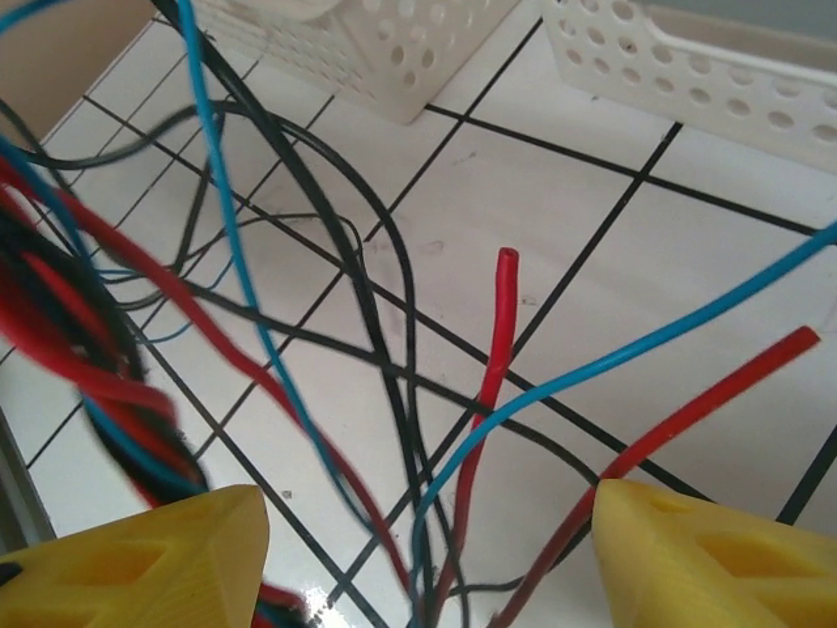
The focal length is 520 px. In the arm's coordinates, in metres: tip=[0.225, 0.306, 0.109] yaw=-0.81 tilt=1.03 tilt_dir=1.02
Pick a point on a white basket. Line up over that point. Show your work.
White basket: at (753, 85)
Spot straight below the gripper: (540, 554)
Error right in the picture ≈ 0.096 m
Error up in the picture ≈ 0.134 m
Picture right, in the arm's axes = (cos(yaw), sin(yaw)) = (cos(-0.81), sin(-0.81)) = (0.689, -0.724)
Picture up, in the arm's axes = (-sin(yaw), cos(yaw)) = (0.724, 0.689)
Move = error right × picture right + error up × picture up = 0.096 × (0.689, -0.724) + 0.134 × (0.724, 0.689) = (0.163, 0.023) m
Goal = tip + move = (0.225, 0.306) + (0.163, 0.023) = (0.388, 0.329) m
Length of the move = √(0.163² + 0.023²) = 0.165 m
Lined up already (within 0.02 m)? 0.165 ≥ 0.02, so no
